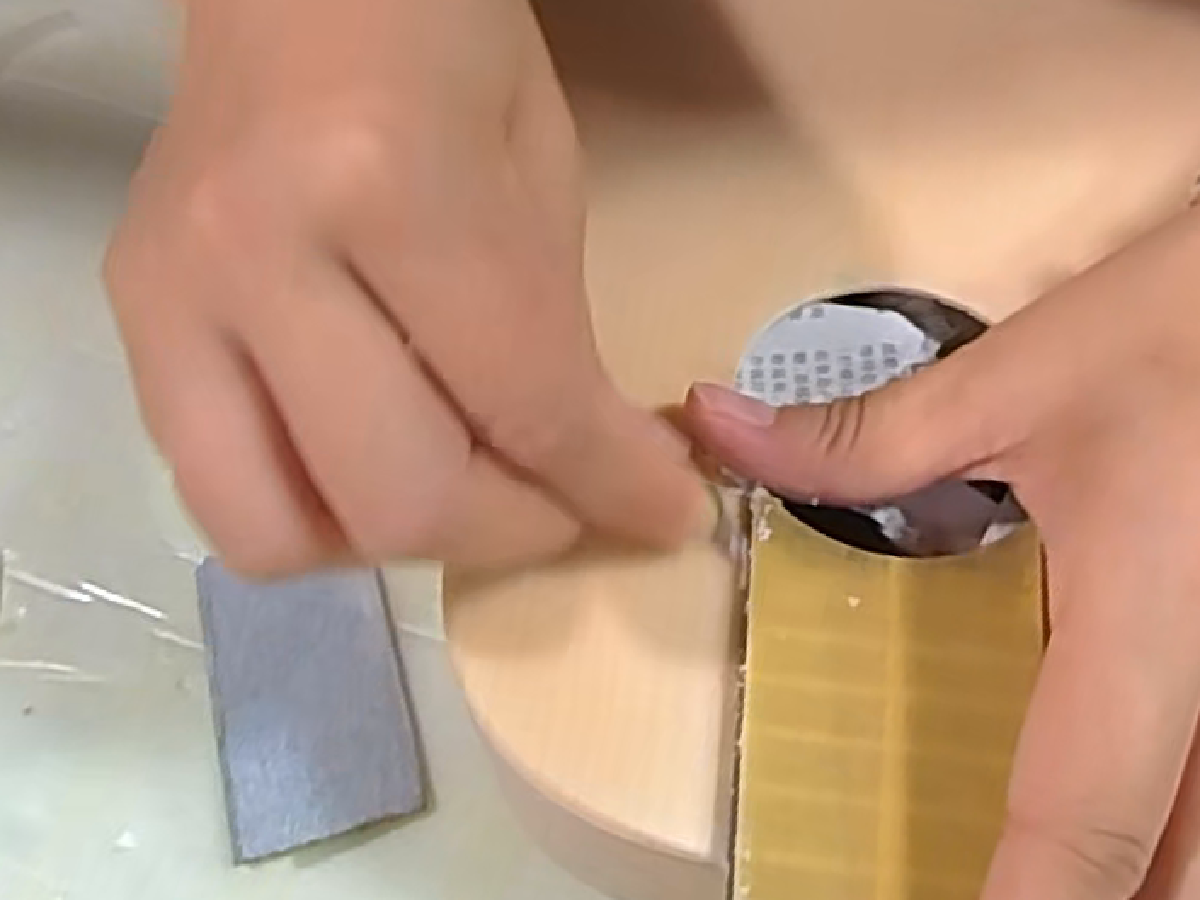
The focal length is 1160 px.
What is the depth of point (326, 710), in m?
0.260
